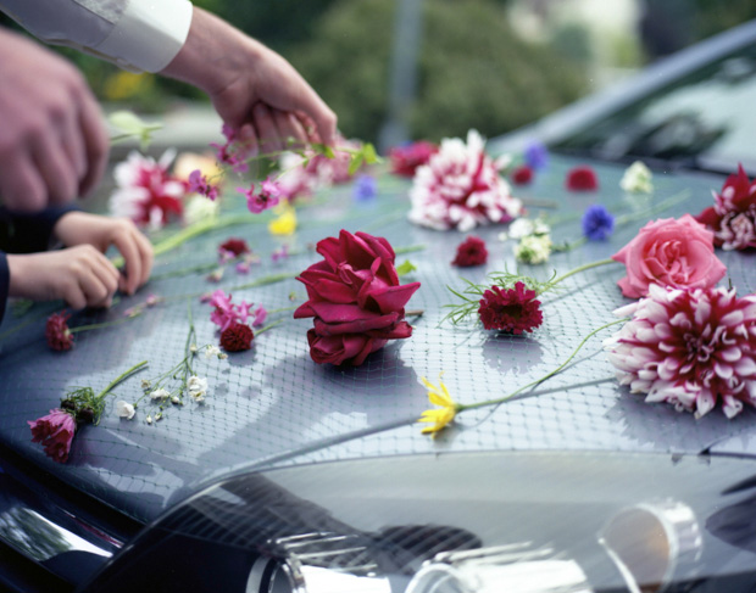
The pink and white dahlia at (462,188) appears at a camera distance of 117.2 cm.
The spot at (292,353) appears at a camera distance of 89.1 cm.
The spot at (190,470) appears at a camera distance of 77.6 cm.
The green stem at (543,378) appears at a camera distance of 81.4 cm.
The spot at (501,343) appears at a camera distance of 86.6 cm.
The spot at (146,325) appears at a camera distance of 99.0 cm.
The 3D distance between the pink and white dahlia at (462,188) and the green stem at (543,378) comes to 39.9 cm.
